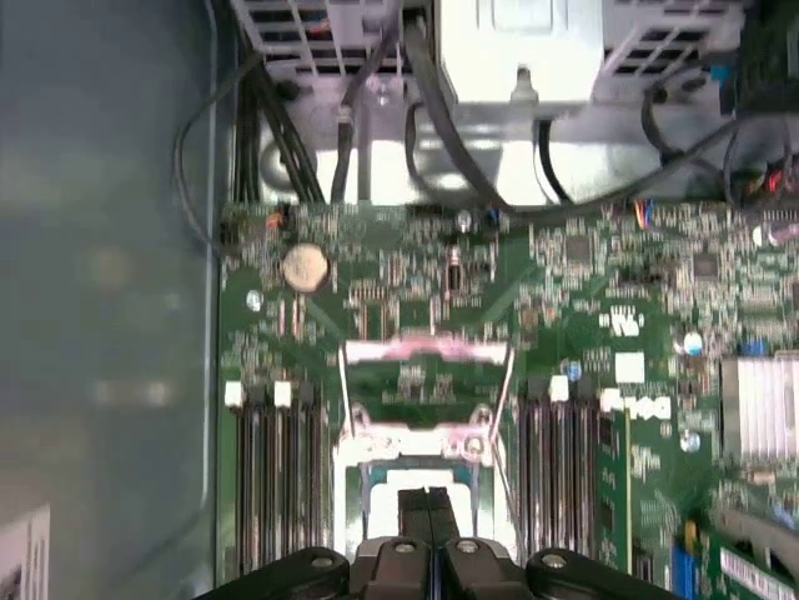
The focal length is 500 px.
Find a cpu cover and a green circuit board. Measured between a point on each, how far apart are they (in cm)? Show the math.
Cpu cover: at (425, 343), depth ~ 22.2 cm
Green circuit board: at (587, 314), depth ~ 22.3 cm
Offset across the image ~ 7.4 cm
Depth offset = 22.3 - 22.2 = 0.1 cm
Total distance = sqrt(offset across the image**2 + depth offset**2) = sqrt(7.4**2 + 0.1**2) = 7.4 cm
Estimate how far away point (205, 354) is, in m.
0.215
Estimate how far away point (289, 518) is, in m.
0.217
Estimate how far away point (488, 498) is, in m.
0.217
